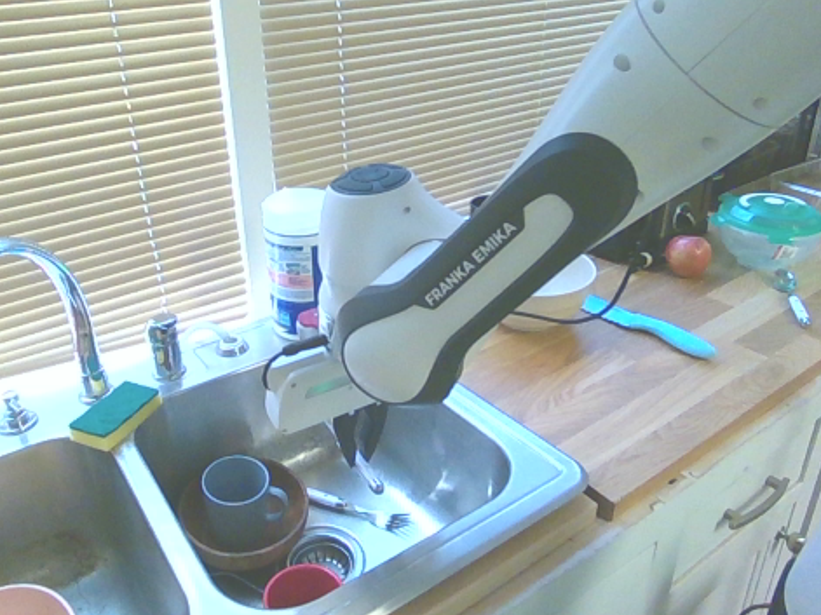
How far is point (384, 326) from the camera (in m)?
0.482
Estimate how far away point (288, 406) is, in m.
0.647
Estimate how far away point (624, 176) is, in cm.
38.2
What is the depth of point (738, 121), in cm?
37.5
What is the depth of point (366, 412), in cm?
72.2
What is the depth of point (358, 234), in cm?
56.5
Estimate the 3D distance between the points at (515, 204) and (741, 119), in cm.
12.7
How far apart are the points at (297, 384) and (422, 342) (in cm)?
20.1
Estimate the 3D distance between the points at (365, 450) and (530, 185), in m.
0.440
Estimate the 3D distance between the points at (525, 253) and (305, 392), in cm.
30.4
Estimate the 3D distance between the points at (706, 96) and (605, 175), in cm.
6.5
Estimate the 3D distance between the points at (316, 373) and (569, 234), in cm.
31.0
